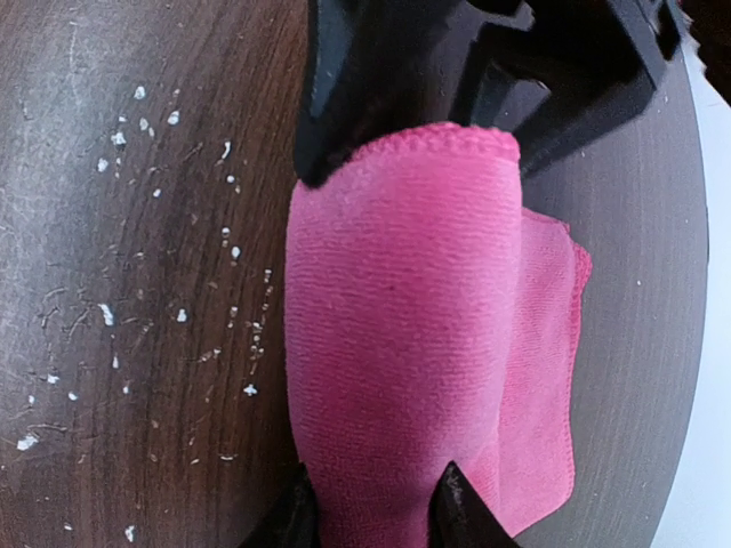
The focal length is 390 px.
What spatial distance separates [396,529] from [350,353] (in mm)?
44

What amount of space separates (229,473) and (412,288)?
82mm

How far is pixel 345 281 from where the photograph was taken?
77 mm

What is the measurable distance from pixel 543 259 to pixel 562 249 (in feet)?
0.055

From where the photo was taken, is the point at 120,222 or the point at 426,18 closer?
the point at 426,18

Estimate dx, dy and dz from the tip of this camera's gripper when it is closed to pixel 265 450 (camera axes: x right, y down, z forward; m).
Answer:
(-0.034, 0.000, 0.015)

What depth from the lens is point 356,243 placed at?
7.7cm

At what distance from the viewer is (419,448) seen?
7.5 cm

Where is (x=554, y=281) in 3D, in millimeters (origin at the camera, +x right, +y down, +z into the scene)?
(83, 4, 163)

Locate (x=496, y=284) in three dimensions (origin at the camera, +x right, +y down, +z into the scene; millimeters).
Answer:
(26, 3, 78)

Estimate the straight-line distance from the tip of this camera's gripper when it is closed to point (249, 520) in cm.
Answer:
4.9

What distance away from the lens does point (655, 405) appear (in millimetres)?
274

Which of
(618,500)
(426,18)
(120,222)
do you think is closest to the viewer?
(426,18)

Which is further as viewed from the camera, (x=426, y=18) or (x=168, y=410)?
(x=168, y=410)

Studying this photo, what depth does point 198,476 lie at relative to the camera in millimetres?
96

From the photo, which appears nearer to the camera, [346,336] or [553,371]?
[346,336]

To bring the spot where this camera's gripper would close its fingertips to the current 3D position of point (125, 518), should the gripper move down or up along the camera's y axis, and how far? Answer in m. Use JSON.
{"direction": "down", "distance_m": 0.020}

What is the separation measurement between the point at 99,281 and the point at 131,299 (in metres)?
0.010

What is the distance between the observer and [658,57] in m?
0.078

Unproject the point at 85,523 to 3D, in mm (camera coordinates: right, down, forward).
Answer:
(-85, 75, 76)

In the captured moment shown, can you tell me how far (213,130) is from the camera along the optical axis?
0.329ft

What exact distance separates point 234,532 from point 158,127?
12.6 centimetres

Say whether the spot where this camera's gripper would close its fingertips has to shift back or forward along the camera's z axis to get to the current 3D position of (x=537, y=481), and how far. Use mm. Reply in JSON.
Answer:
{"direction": "forward", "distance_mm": 66}

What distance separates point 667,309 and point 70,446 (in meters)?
0.409

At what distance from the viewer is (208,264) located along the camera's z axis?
100 millimetres

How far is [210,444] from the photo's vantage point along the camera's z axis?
0.324 ft

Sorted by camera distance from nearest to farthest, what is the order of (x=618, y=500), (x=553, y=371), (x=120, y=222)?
(x=120, y=222), (x=553, y=371), (x=618, y=500)
